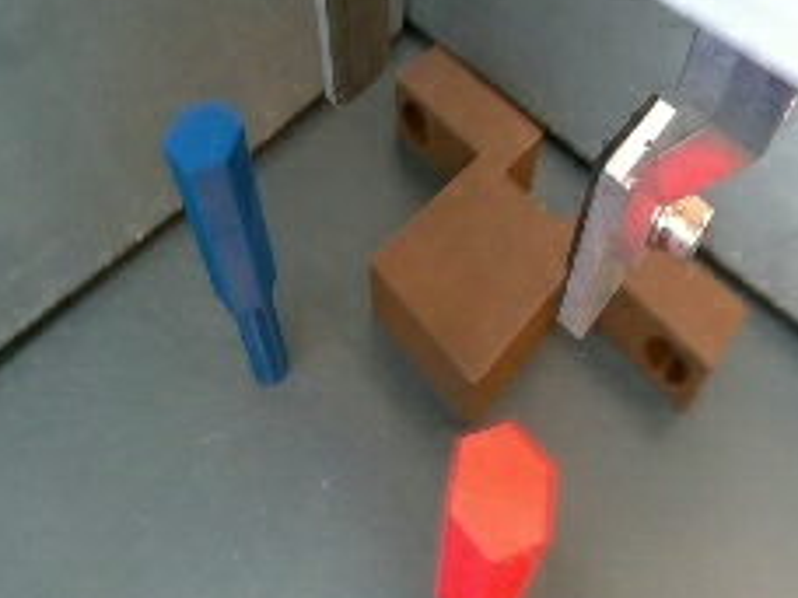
The real width of the blue post is roughly 2.0 centimetres.
The longest visible dimension of the blue post is 9.6 centimetres.
